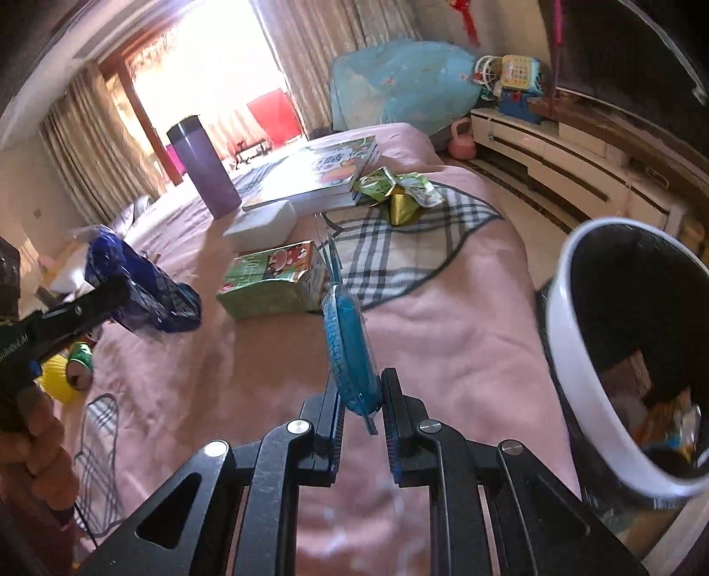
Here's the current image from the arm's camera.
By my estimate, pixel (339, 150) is 37.5 centimetres from the camera.
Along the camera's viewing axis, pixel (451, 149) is 134.2 centimetres out.
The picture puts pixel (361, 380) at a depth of 9.3 centimetres.
